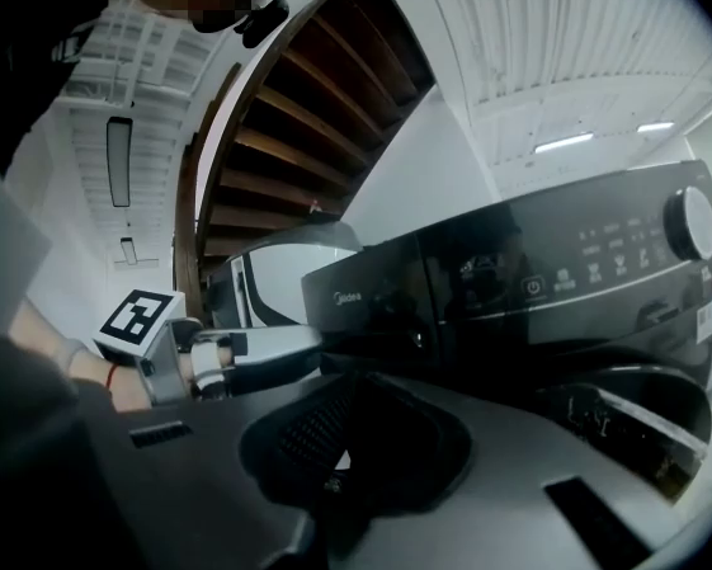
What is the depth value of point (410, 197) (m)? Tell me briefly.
Roughly 1.66m.
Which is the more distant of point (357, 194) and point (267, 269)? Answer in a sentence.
I think point (357, 194).
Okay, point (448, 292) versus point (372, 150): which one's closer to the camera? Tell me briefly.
Point (448, 292), I think.
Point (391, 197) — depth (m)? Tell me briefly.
1.74m or so.
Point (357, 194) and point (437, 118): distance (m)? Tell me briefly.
roughly 1.15m
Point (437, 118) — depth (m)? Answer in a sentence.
The camera is 1.42m from point (437, 118).
